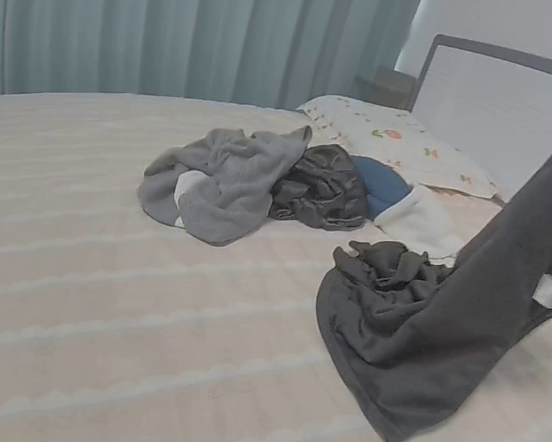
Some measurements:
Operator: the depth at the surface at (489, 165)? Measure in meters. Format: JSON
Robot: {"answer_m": 0.98}
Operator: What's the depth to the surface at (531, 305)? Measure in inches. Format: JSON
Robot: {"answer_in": 9}
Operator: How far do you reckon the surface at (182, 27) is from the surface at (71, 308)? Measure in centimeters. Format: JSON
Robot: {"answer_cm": 147}
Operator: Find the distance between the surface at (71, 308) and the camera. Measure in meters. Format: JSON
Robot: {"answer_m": 0.34}
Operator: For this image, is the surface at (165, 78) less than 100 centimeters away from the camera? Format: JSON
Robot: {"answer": false}
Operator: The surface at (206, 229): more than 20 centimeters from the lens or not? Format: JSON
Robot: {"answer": true}
